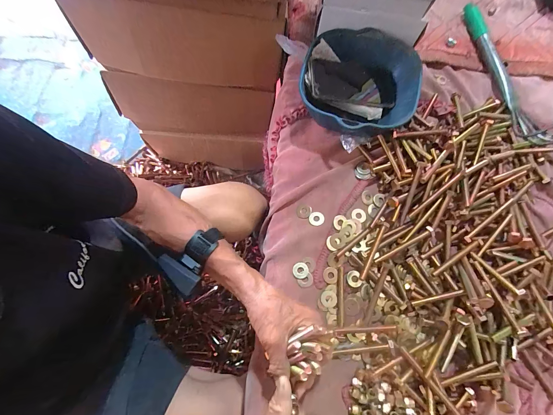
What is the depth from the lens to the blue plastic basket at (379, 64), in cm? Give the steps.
Edge pixels: (298, 82), (421, 82)
Physical size across the line of sight ≈ 21.8 cm
Size in the image = 421 − 298 = 123 px
Focal length ≈ 270 px
Distance = focal length × physical size / size in the image = 270 × 21.8 / 123 = 47.9 cm
